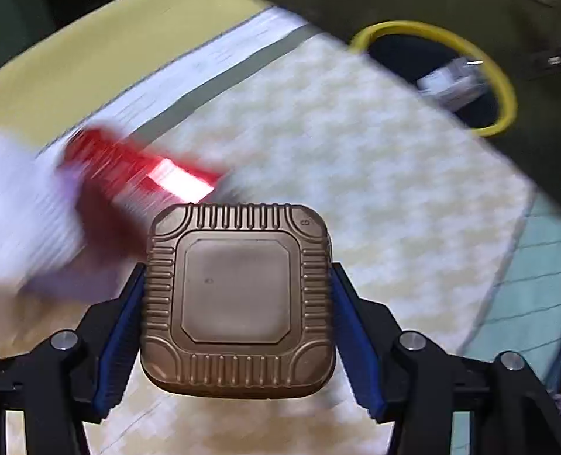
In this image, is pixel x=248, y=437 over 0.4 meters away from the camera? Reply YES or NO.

NO

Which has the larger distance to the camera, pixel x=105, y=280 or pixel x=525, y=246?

I think pixel x=525, y=246.

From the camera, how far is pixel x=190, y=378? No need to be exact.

The camera is 0.09 meters from pixel x=190, y=378.

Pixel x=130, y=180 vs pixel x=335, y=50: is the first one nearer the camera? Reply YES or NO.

YES

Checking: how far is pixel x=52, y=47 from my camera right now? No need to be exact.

That's 0.30 meters.

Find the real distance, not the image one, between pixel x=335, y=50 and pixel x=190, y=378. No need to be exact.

0.34 meters

